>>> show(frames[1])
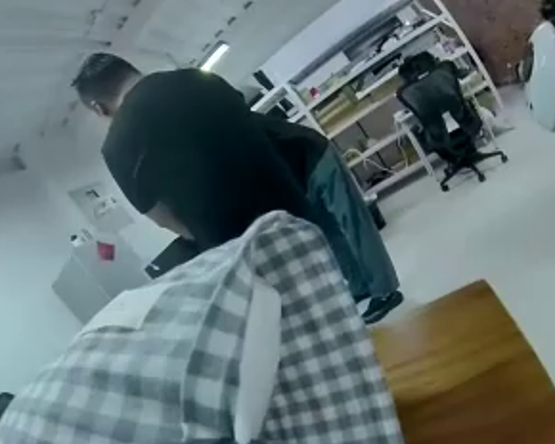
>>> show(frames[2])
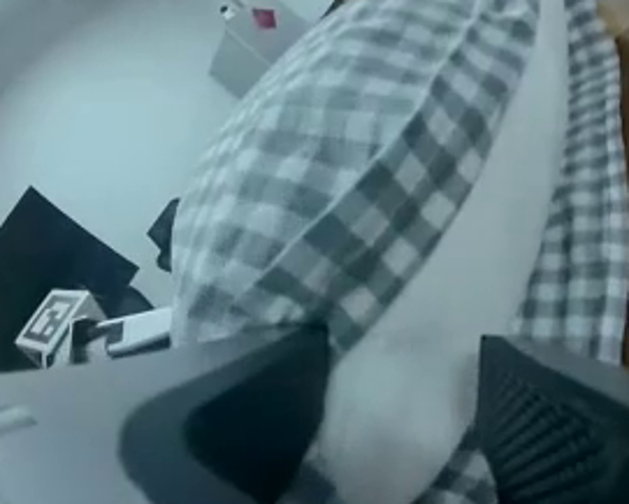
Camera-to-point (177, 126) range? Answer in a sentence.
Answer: I'd say 7.4 feet.
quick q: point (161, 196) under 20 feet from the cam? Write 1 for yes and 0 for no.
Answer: 1
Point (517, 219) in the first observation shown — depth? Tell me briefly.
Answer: Looks like 4.9 feet.
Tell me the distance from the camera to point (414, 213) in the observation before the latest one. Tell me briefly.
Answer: 8.3 feet from the camera.
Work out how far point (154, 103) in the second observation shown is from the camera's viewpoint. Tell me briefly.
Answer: 7.2 feet from the camera.
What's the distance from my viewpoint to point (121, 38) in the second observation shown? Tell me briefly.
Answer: Approximately 7.0 feet.
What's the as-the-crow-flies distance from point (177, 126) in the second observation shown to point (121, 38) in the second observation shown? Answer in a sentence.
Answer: I'd say 2.6 feet.
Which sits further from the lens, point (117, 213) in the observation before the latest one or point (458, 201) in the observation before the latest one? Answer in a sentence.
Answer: Point (117, 213) in the observation before the latest one is farther.
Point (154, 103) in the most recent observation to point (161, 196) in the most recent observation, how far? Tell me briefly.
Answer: Approximately 2.0 feet.
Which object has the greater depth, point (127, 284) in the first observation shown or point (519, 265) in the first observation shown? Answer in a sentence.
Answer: Point (127, 284) in the first observation shown is deeper.
